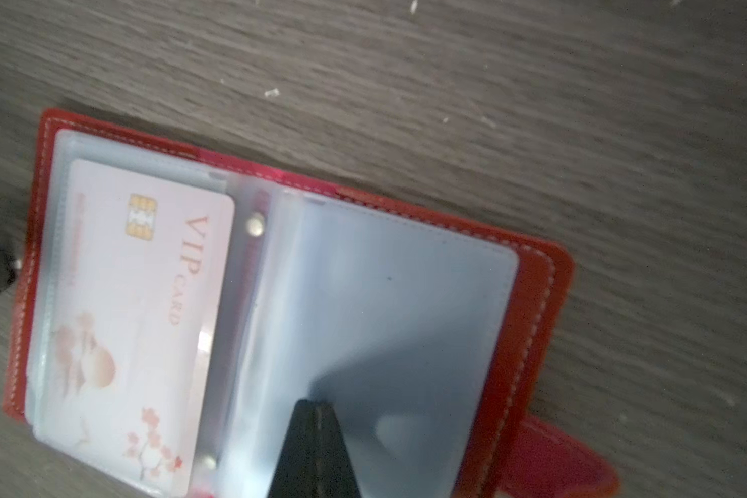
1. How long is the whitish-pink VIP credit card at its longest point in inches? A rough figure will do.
3
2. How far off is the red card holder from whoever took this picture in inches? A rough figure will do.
3
